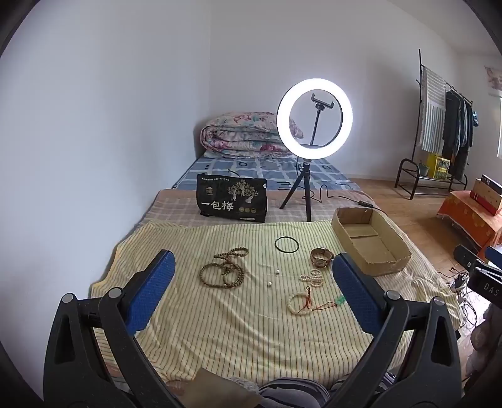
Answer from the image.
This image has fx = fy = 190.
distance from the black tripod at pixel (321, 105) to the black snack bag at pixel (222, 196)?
0.422 meters

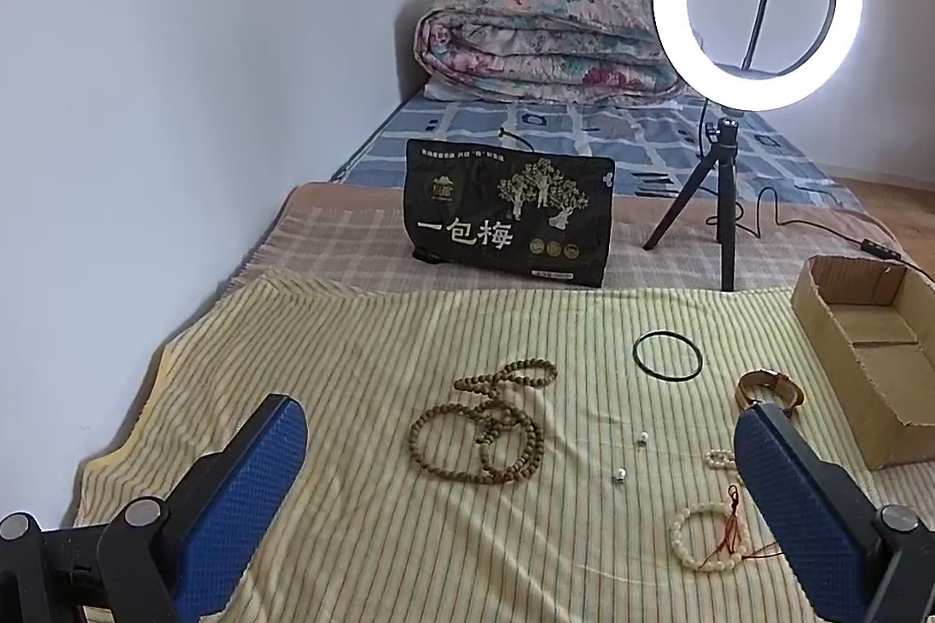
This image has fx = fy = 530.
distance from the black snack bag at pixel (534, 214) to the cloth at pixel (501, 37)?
0.837 meters

